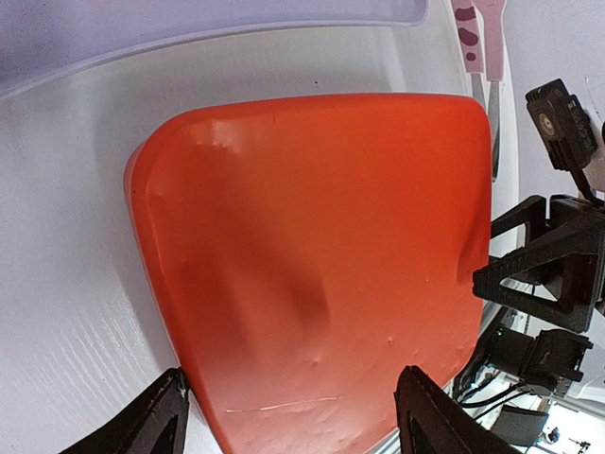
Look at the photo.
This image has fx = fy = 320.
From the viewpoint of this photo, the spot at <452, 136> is 14.3 cm away.
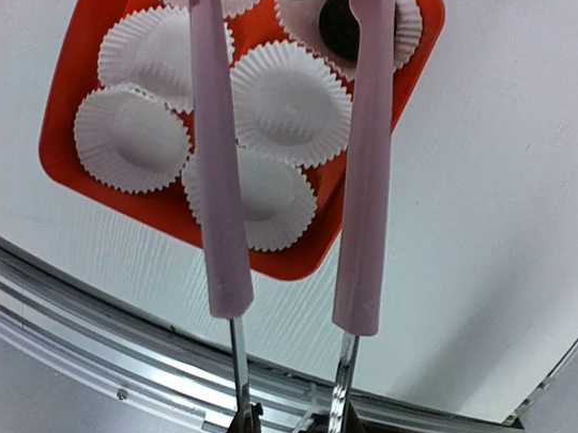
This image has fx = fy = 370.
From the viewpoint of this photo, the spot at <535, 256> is 25.9 cm away.
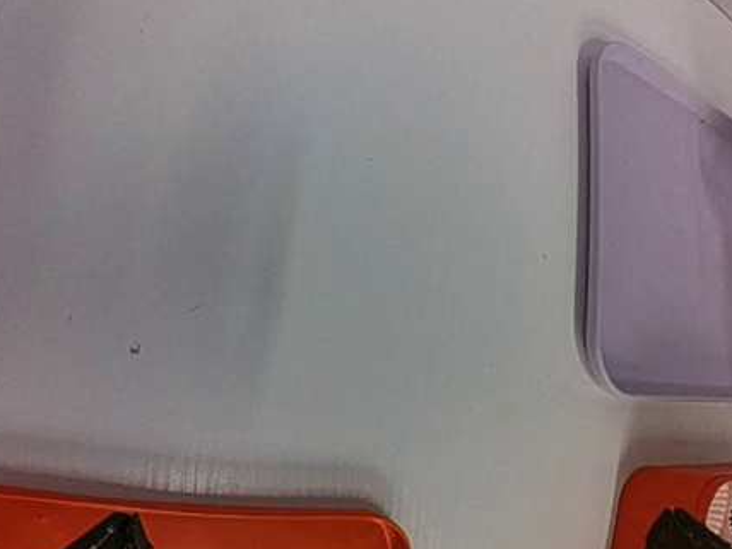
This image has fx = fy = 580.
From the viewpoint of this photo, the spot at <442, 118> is 26.9 cm away.
